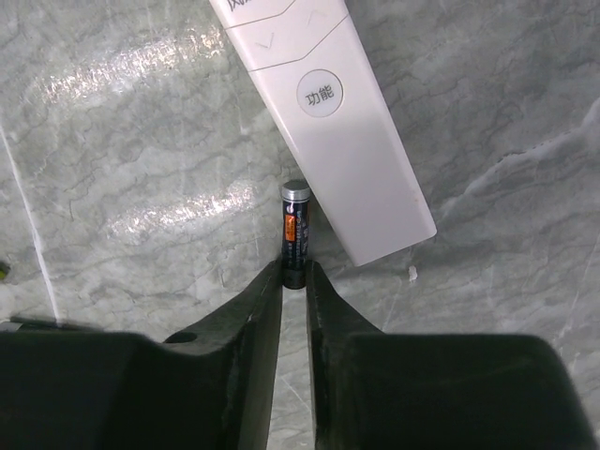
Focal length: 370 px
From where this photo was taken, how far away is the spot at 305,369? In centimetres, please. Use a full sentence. From the lens, the spot at 305,369 is about 18 centimetres away.
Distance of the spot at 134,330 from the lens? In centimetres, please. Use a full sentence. Relative to the camera, the spot at 134,330 sits at a depth of 17 centimetres.
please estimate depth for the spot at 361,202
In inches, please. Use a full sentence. The spot at 361,202 has a depth from the camera of 4 inches.
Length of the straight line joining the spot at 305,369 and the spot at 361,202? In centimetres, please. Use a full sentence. In the real scene, the spot at 305,369 and the spot at 361,202 are separated by 11 centimetres, point to point.
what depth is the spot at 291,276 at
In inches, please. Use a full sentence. The distance from the camera to the spot at 291,276 is 6 inches.
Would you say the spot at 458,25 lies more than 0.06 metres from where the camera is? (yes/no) Yes
